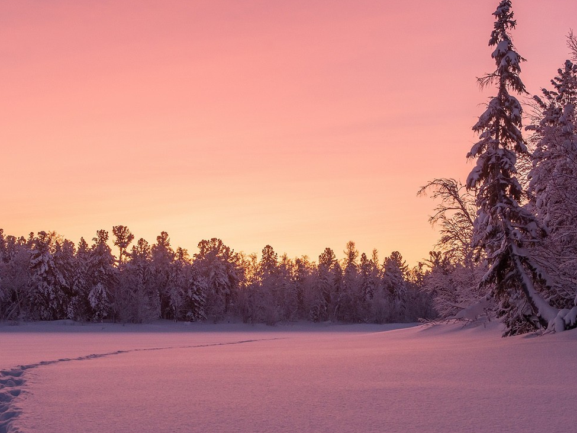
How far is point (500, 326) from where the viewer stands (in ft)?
91.0

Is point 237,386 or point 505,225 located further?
point 505,225

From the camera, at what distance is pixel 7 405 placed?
8947mm

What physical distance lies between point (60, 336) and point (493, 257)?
32742 millimetres

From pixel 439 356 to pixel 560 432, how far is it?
31.9ft

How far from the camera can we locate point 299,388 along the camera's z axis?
10.1 m

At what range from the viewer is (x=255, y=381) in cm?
1123

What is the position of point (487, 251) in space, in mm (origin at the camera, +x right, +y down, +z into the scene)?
(7204, 1272, 22797)

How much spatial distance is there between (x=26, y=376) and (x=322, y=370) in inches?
237

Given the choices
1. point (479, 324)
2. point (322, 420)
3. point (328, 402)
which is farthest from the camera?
point (479, 324)

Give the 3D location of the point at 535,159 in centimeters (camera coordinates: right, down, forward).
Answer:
(1085, -250, 2772)

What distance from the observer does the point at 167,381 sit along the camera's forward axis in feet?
38.3

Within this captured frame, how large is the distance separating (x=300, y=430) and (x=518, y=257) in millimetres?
17262

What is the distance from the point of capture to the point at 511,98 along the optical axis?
22.3m

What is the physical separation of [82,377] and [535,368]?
29.2ft

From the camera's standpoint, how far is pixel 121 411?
8180 mm

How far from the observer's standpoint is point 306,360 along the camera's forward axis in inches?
635

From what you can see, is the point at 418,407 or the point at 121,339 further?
the point at 121,339

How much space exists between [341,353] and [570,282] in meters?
9.45

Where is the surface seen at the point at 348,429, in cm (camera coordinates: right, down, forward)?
(64, 226, 672)

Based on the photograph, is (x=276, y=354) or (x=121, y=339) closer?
(x=276, y=354)

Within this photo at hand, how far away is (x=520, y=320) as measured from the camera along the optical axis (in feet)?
73.4

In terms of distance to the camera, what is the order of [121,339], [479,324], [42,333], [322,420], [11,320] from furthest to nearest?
[11,320]
[42,333]
[121,339]
[479,324]
[322,420]
